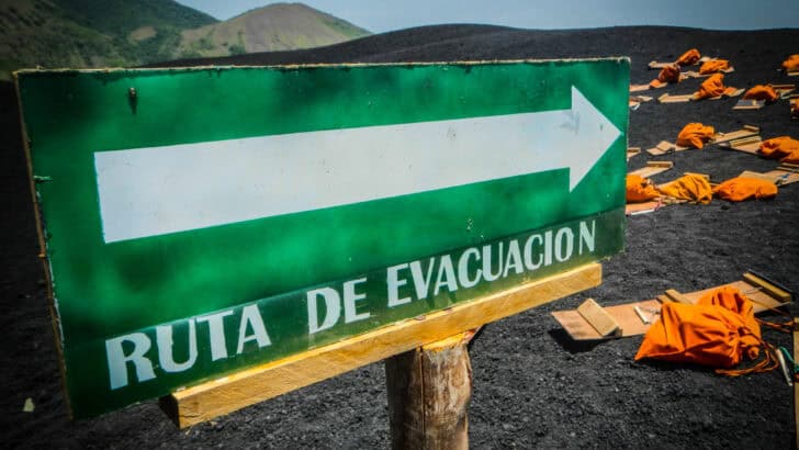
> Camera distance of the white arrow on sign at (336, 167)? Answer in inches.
32.3 inches or so.
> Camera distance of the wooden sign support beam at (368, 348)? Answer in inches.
34.1 inches or so.
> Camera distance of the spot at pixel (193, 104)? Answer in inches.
28.2 inches or so.
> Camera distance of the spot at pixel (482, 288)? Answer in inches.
38.7 inches or so.
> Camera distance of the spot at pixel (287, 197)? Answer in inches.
31.1 inches or so.
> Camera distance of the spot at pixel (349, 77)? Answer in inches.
32.1 inches or so.
